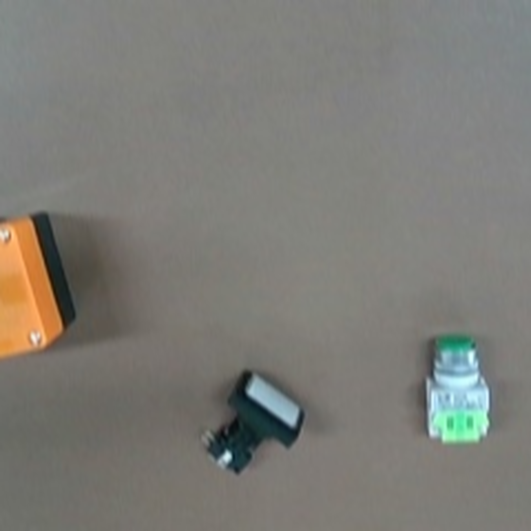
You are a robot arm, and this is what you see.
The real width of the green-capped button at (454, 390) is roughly 1.6 in.
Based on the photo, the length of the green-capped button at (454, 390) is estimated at 2.7 in.
